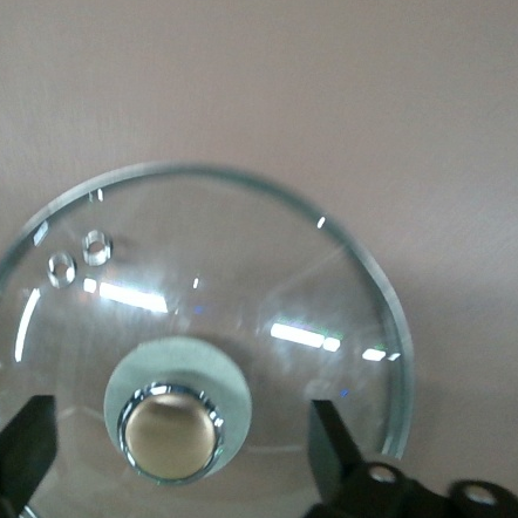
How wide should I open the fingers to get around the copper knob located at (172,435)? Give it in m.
0.042 m
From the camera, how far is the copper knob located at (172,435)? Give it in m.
0.184 m
